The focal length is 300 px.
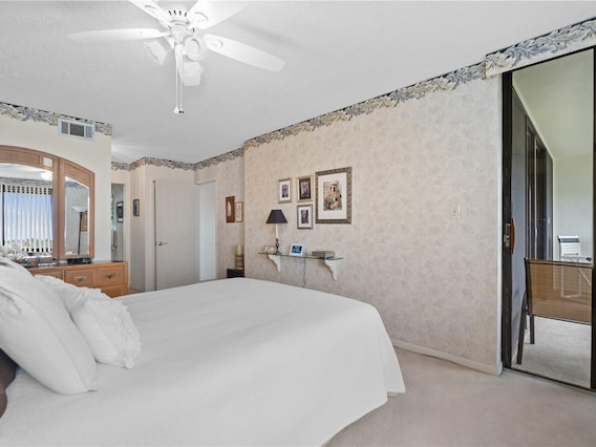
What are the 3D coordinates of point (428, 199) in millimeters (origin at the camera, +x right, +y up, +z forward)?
(1165, 211, 2622)

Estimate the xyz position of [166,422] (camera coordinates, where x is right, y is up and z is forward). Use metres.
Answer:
(-0.42, -0.64, 0.96)

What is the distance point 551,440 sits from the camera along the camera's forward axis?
5.12 feet

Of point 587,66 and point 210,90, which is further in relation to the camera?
point 210,90

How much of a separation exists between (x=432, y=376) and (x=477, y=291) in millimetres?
754

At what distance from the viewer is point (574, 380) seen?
2050 millimetres

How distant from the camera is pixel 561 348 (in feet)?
7.19

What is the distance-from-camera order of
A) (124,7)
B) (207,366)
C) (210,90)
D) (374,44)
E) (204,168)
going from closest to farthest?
(207,366) → (124,7) → (374,44) → (210,90) → (204,168)

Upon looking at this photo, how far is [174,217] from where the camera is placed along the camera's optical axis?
222 inches

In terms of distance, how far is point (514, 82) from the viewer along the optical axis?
2332 mm

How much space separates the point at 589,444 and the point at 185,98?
3879 millimetres

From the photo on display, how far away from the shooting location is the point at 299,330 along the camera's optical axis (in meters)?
1.47

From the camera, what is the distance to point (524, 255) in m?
2.47

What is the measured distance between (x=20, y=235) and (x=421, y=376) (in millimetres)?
4078

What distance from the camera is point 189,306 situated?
1919 mm

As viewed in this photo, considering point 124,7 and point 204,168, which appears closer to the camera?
point 124,7

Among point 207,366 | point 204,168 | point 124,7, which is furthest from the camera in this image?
point 204,168

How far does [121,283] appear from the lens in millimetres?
3385

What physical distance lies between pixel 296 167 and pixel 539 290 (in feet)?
8.93

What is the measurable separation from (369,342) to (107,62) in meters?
2.81

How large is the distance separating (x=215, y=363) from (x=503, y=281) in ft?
7.48

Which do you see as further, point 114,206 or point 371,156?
point 114,206

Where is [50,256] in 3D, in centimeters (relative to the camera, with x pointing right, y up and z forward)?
(-272, -36, 330)
